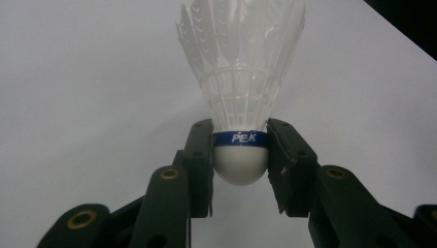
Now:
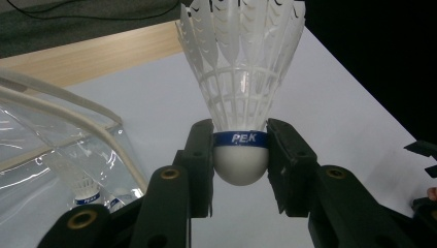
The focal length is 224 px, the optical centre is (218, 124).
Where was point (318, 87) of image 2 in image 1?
[337, 32]
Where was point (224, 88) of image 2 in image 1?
moved
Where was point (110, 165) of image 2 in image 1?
out of view
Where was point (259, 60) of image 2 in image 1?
moved
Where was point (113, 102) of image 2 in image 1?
out of view
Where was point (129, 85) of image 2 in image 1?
out of view
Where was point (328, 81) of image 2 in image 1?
[349, 23]
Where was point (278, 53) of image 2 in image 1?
moved
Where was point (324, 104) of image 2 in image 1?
[350, 59]
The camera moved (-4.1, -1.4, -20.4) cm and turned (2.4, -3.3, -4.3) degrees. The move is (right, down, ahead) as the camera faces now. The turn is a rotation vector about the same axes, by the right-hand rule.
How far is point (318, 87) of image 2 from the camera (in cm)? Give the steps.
Same point in image 1: (337, 32)
Lens distortion: small
Corrected for the turn = (337, 32) rotated by (-2.4, 3.3, 4.3) degrees = (358, 50)
Disparity in x = 358 − 318 = 40 px
Pixels from centre = 358 − 218 = 140 px
Depth = (focal length × move right − pixels from centre × move ahead) / disparity = (224 × (-4.1) − 140 × (-20.4)) / 40 = (-918.4 − (-2856)) / 40 = 1937.6 / 40 = 48.4 cm
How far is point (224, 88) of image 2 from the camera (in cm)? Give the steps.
Same point in image 1: it moved, so can't triangulate
Depth by eye ≈ 9.3 cm
